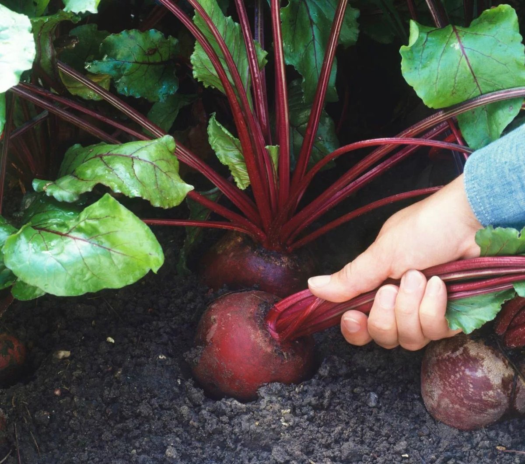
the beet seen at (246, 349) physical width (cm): 8.8
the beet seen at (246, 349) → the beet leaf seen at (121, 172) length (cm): 18.1
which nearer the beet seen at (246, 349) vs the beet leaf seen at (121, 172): beet leaf
